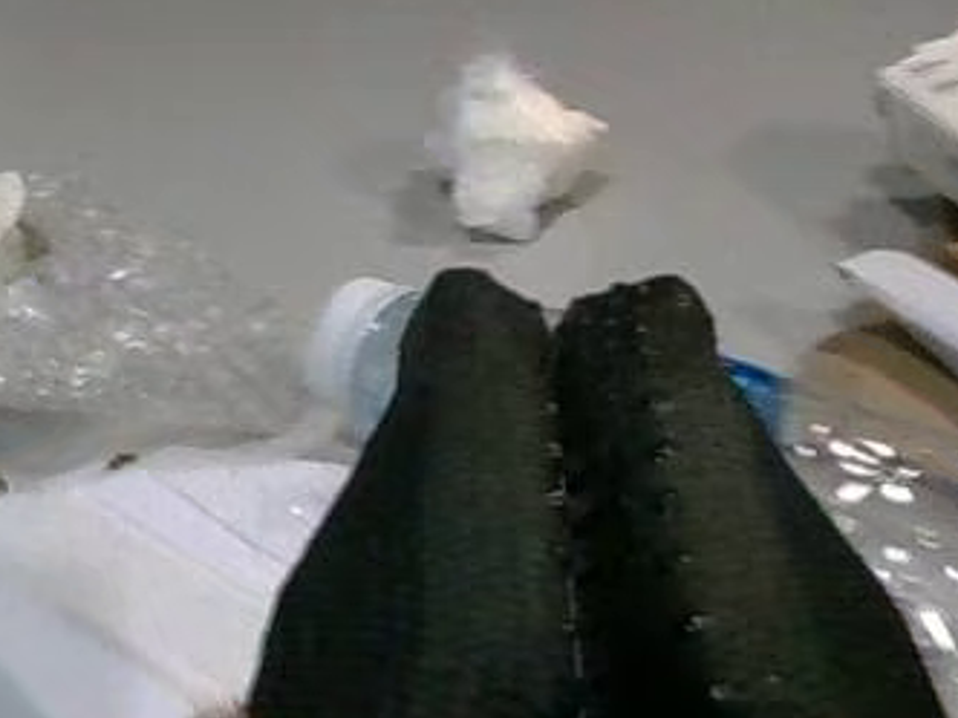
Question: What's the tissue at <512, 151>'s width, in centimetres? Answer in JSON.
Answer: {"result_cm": 4.3}

